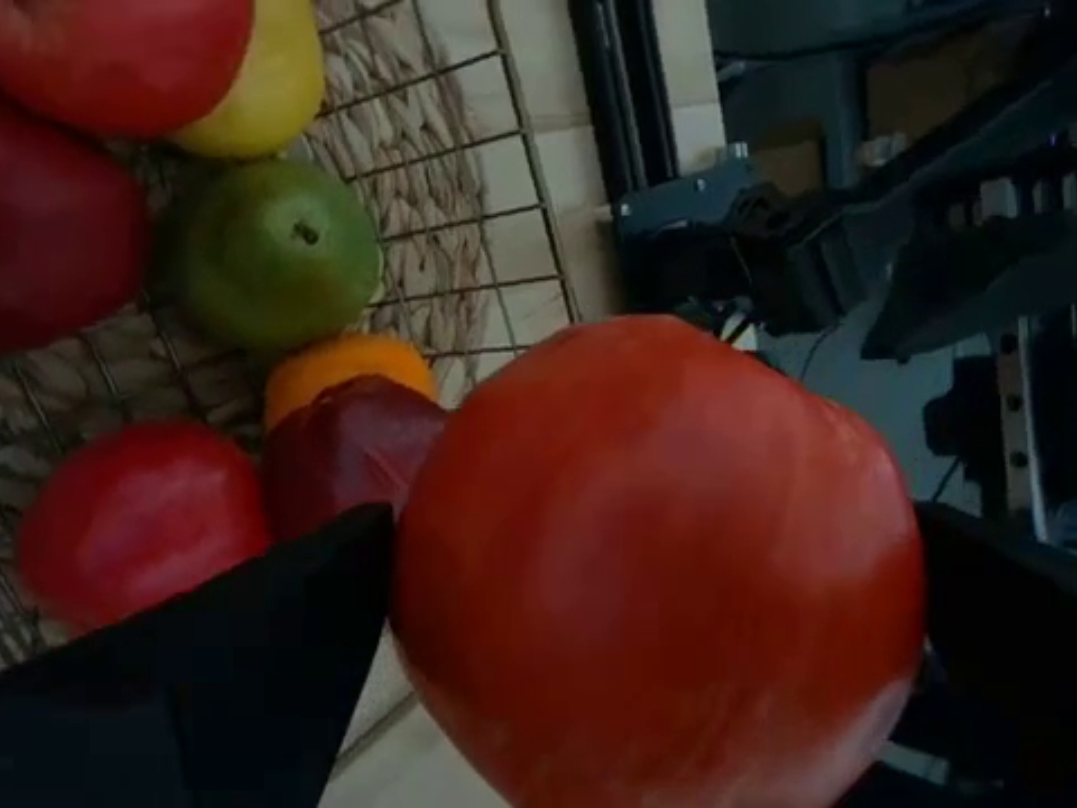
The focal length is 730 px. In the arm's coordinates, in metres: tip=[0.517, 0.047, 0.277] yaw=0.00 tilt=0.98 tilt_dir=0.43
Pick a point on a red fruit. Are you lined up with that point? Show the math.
Red fruit: pixel (660, 551)
Where the gripper would land, going straight down: (112, 472)
Offset right in the image ≈ -0.027 m (as if seen from straight overhead; perspective puts the point's pixel right of the landing spot)
Offset up in the image ≈ 0.004 m
Image right, in the arm's axes = (cos(yaw), sin(yaw)) = (cos(0.00), sin(0.00)) = (1.000, 0.000)
Image up, in the arm's axes = (-sin(yaw), cos(yaw)) = (0.000, 1.000)
Move = offset right · image right + offset up · image up = -0.027 · (1.000, 0.000) + 0.004 · (0.000, 1.000) = (-0.027, 0.004) m
Goal = tip + move = (0.517, 0.047) + (-0.027, 0.004) = (0.490, 0.051) m
Length of the move = √((-0.027)² + 0.004²) = 0.027 m
Lined up (within 0.02 m)? 0.027 ≥ 0.02, so no
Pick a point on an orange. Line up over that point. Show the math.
Orange: pixel (355, 355)
Where the gripper would land, going straight down: (112, 472)
Offset right in the image ≈ 0.089 m
Offset up in the image ≈ 0.043 m
Image right, in the arm's axes = (cos(yaw), sin(yaw)) = (cos(0.00), sin(0.00)) = (1.000, 0.000)
Image up, in the arm's axes = (-sin(yaw), cos(yaw)) = (0.000, 1.000)
Move = offset right · image right + offset up · image up = 0.089 · (1.000, 0.000) + 0.043 · (0.000, 1.000) = (0.089, 0.043) m
Goal = tip + move = (0.517, 0.047) + (0.089, 0.043) = (0.606, 0.090) m
Length of the move = √(0.089² + 0.043²) = 0.099 m
Lined up to begin with (within 0.02 m)? 0.099 ≥ 0.02, so no
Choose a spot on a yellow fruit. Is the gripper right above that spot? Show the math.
Yellow fruit: pixel (261, 115)
Where the gripper would land, going straight down: (112, 472)
Offset right in the image ≈ 0.044 m
Offset up in the image ≈ 0.128 m
Image right, in the arm's axes = (cos(yaw), sin(yaw)) = (cos(0.00), sin(0.00)) = (1.000, 0.000)
Image up, in the arm's axes = (-sin(yaw), cos(yaw)) = (0.000, 1.000)
Move = offset right · image right + offset up · image up = 0.044 · (1.000, 0.000) + 0.128 · (0.000, 1.000) = (0.044, 0.128) m
Goal = tip + move = (0.517, 0.047) + (0.044, 0.128) = (0.561, 0.175) m
Length of the move = √(0.044² + 0.128²) = 0.135 m
Lined up (within 0.02 m)? 0.135 ≥ 0.02, so no
